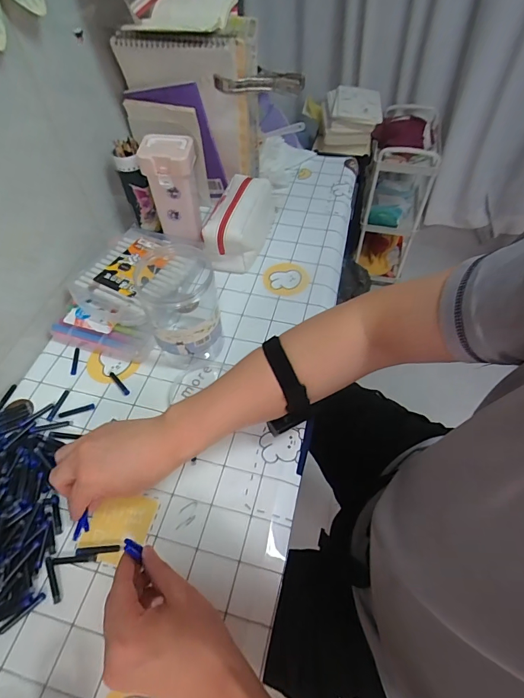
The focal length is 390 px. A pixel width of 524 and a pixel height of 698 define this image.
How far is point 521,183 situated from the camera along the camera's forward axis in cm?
160.5

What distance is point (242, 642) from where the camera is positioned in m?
0.384

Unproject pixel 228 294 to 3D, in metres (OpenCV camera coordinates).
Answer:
(-0.058, -0.094, 0.667)

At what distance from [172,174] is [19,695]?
26.10 inches

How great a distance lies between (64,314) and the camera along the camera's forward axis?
0.616m

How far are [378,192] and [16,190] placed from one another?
1.576 meters

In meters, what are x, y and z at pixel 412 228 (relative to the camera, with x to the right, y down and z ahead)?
(0.596, -0.477, 1.533)

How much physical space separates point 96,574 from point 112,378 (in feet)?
0.823

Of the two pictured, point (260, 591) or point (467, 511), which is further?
point (260, 591)

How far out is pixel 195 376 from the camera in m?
0.563

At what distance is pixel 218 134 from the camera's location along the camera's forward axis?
702mm

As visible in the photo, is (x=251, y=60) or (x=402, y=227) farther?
(x=402, y=227)

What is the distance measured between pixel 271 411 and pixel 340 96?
4.443 ft

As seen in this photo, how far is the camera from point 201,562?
42.3 centimetres

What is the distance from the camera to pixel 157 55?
24.24 inches

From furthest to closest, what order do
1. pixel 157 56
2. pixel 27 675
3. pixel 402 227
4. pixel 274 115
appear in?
1. pixel 402 227
2. pixel 274 115
3. pixel 157 56
4. pixel 27 675

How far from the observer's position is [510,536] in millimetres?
270

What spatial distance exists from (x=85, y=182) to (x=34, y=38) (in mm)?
198

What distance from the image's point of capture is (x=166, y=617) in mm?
308

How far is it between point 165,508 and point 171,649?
17.6 centimetres

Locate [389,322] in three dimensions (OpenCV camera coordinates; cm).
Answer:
(12.7, -2.6, 38.7)

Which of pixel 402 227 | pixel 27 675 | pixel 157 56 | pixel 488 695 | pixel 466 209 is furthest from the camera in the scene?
pixel 466 209

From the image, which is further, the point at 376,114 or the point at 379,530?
the point at 376,114
